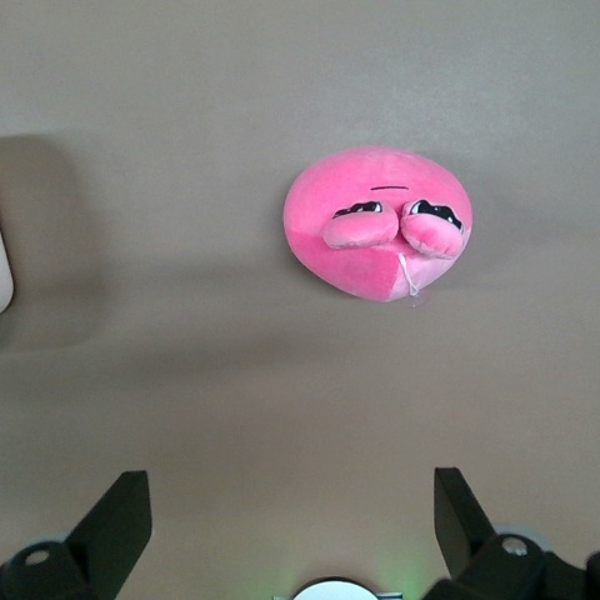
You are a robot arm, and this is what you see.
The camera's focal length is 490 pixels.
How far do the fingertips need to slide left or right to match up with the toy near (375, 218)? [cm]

right by 5.3 centimetres

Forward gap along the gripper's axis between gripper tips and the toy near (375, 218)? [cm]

22.8 centimetres

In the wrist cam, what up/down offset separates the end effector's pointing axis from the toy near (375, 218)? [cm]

up by 10.0 centimetres

